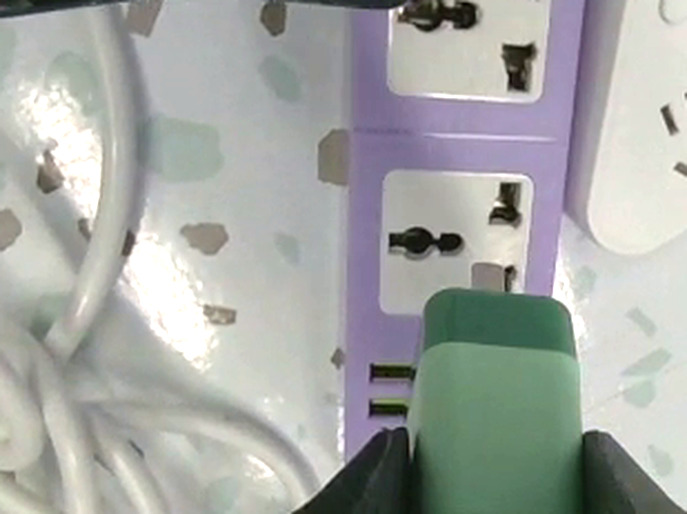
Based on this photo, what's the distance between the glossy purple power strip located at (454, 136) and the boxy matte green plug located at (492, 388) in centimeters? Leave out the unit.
7.4
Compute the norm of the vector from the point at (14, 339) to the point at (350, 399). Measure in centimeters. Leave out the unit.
7.9
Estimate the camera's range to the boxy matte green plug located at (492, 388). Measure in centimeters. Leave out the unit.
13.5
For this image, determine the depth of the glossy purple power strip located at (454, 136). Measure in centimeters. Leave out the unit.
19.2
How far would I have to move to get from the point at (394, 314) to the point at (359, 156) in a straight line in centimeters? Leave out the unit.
3.7
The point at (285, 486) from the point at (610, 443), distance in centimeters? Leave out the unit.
13.8
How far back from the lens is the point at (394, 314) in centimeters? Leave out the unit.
20.4
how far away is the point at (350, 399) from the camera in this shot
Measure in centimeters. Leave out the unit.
21.0
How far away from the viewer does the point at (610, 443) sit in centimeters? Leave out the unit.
12.6
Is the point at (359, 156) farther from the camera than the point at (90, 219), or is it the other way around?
point at (90, 219)
